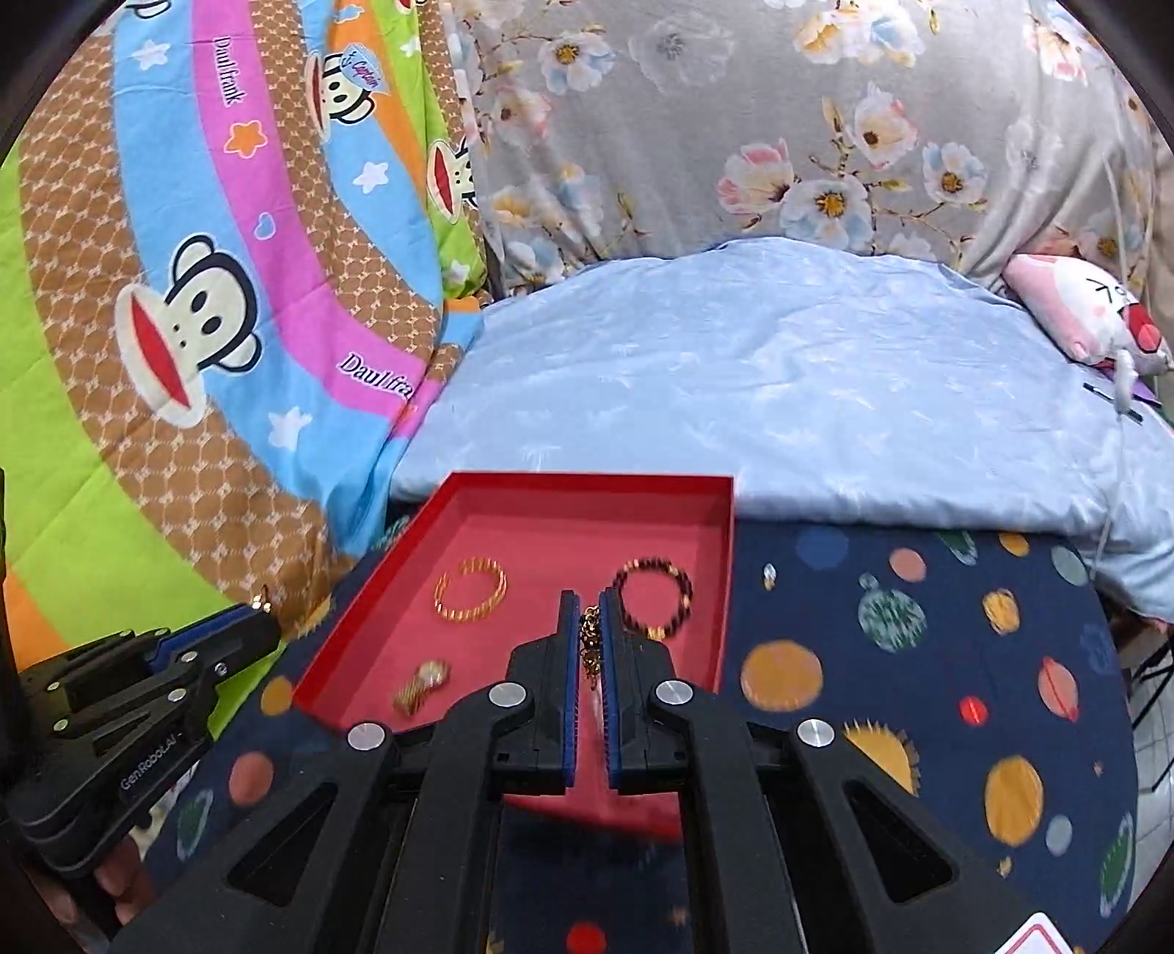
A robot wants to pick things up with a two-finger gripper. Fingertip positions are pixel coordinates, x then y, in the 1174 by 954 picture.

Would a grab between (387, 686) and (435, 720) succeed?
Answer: Yes

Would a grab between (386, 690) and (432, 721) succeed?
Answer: Yes

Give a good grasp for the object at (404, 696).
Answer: [[397, 687], [440, 707]]

